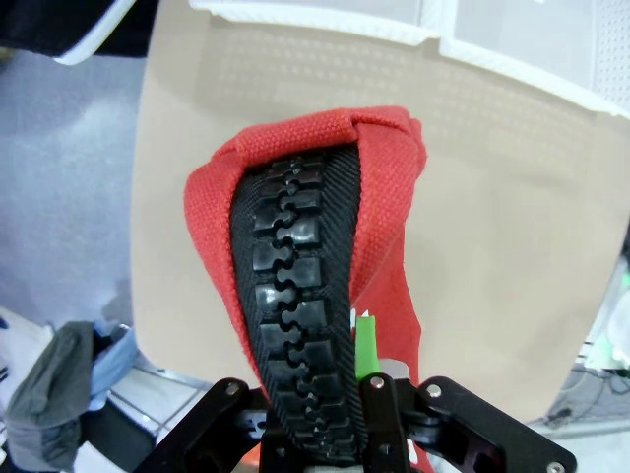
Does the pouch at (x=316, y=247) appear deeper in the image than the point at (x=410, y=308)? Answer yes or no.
No.
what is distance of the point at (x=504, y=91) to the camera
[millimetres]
Approx. 307 millimetres.
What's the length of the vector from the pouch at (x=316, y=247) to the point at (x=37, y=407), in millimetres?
Approx. 1487 millimetres.
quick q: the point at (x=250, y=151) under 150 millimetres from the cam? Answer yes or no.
Yes.
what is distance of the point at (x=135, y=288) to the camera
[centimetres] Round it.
Approx. 41 centimetres.
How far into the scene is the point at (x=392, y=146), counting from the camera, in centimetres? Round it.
Approx. 8 centimetres.
